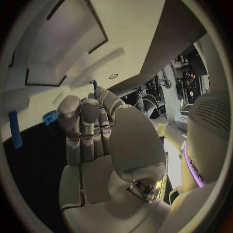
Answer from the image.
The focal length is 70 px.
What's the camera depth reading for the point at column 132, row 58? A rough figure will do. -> 4 inches
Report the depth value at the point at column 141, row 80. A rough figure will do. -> 14 inches
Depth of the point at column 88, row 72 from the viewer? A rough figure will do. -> 4 inches
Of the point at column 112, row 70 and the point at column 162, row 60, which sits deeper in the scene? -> the point at column 162, row 60
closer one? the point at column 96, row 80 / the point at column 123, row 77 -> the point at column 96, row 80
